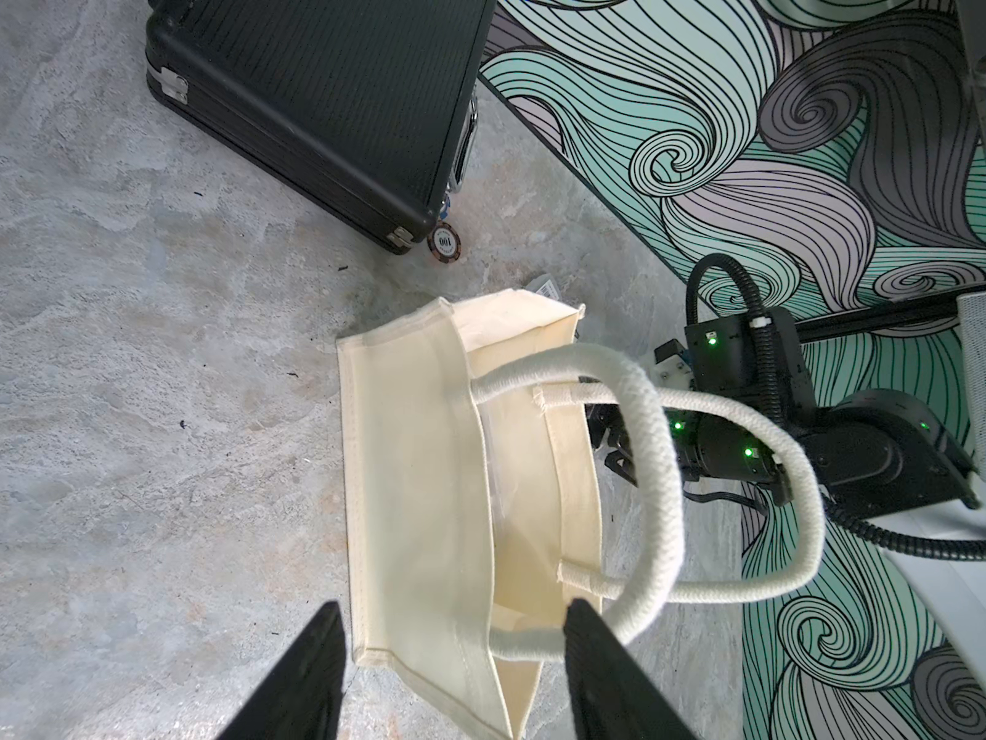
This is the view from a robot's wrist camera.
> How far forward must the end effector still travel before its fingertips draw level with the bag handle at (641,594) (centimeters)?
2.4 cm
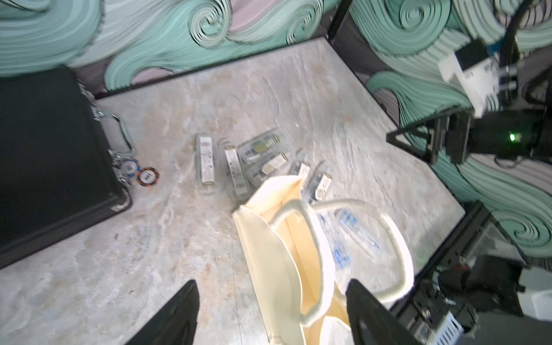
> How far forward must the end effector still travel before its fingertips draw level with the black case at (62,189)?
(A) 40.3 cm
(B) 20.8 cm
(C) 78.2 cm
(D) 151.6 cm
(B) 20.8 cm
